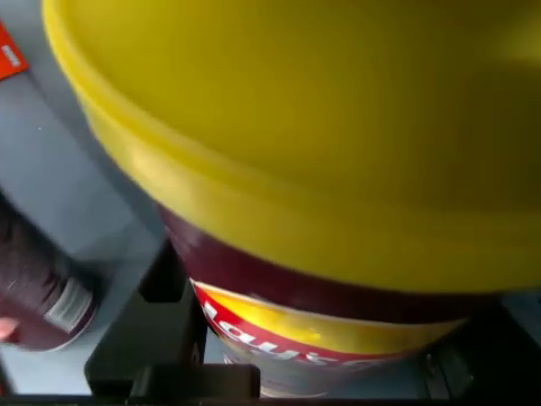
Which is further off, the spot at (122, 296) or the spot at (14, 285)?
the spot at (122, 296)

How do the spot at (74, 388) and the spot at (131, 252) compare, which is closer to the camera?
the spot at (74, 388)

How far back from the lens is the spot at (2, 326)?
18.7 centimetres

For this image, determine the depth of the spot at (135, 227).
30.6 centimetres

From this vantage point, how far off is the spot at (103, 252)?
29.4 centimetres

